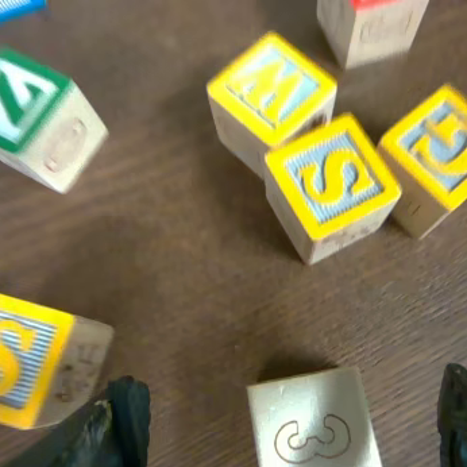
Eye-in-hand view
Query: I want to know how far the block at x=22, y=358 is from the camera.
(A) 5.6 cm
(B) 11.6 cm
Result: B
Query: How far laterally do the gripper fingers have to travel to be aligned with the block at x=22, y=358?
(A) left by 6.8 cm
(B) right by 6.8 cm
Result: A
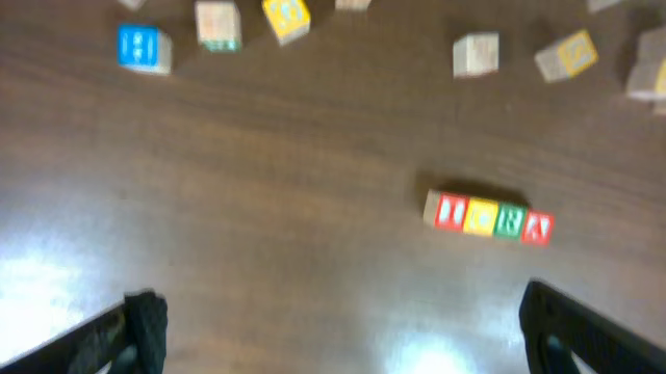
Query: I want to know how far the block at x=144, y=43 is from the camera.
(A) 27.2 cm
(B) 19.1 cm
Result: A
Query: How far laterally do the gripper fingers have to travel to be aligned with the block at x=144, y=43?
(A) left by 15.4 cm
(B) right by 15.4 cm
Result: A
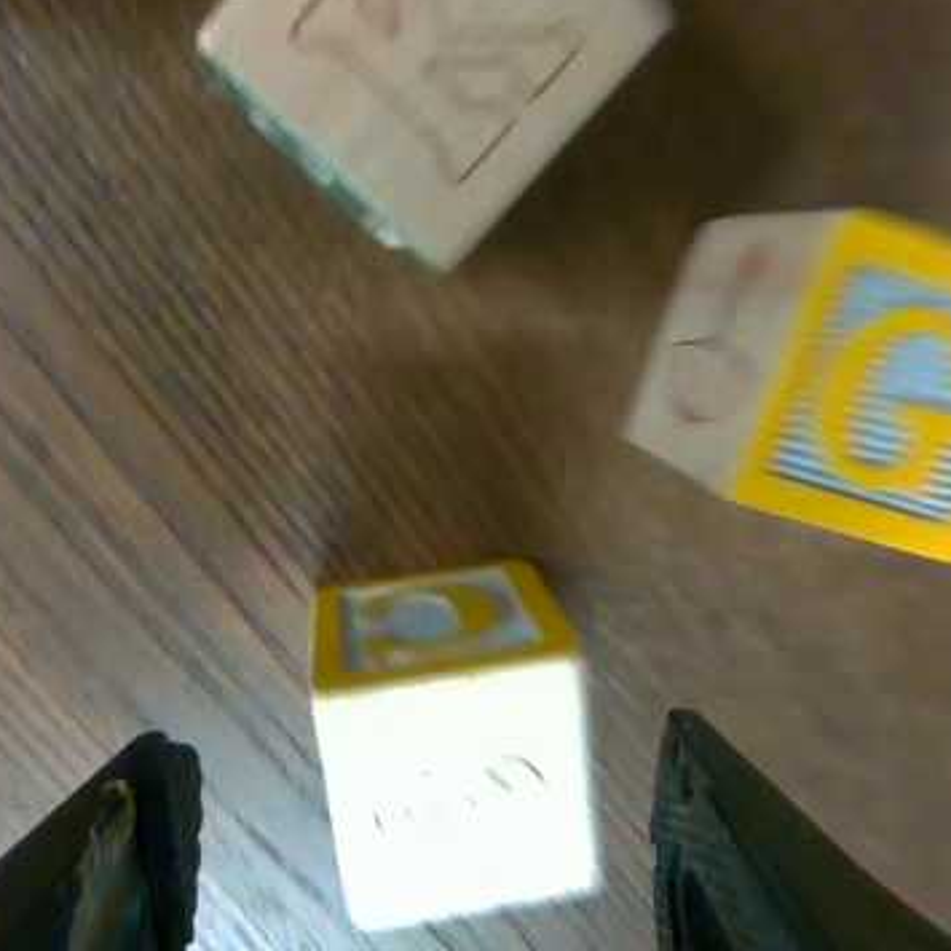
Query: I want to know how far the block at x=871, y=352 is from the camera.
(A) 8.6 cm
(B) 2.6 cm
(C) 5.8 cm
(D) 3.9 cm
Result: A
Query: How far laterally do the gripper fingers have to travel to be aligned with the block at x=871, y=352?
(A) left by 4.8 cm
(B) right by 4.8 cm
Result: B
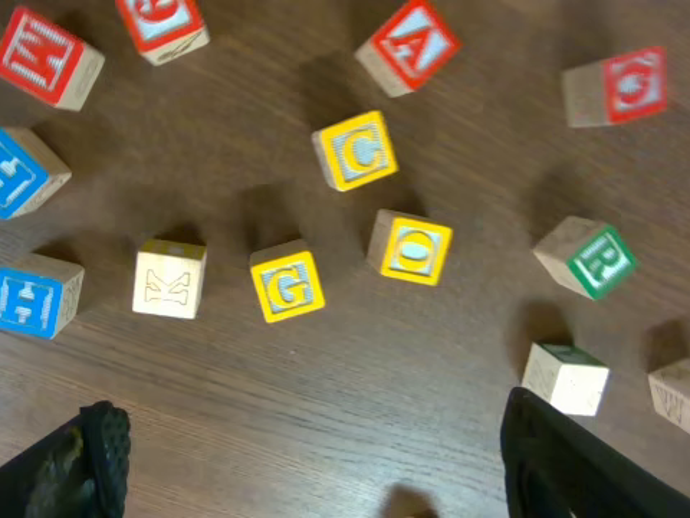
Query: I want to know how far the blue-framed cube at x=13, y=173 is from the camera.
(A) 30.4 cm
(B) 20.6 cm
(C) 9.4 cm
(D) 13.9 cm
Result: B
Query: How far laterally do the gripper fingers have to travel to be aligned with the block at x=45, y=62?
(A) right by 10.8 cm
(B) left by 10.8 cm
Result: B
